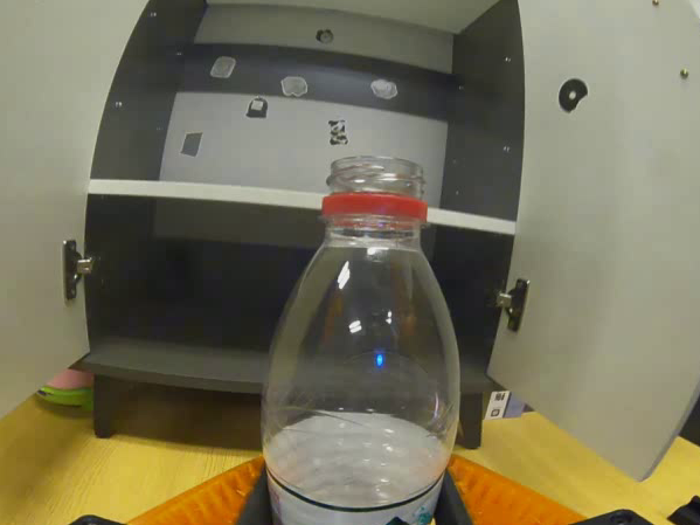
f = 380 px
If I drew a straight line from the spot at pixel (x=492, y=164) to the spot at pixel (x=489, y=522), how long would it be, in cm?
Approx. 48.3 centimeters
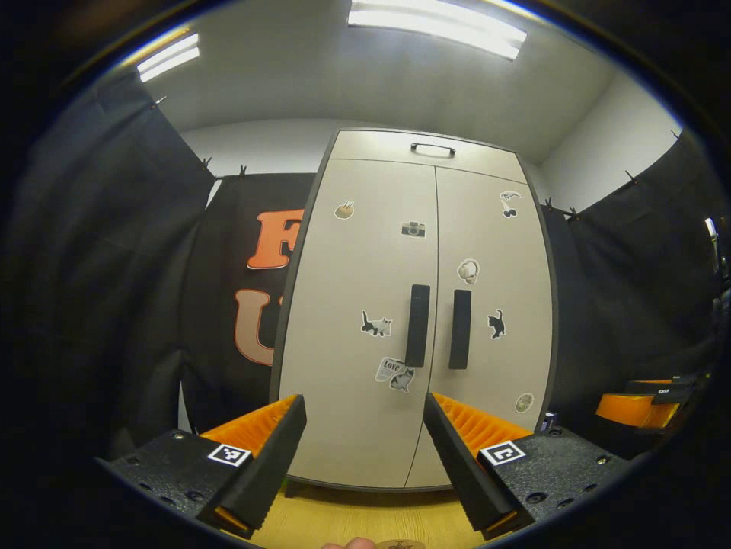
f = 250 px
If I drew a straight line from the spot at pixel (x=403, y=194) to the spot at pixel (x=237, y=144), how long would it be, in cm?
Approx. 197.5 centimeters
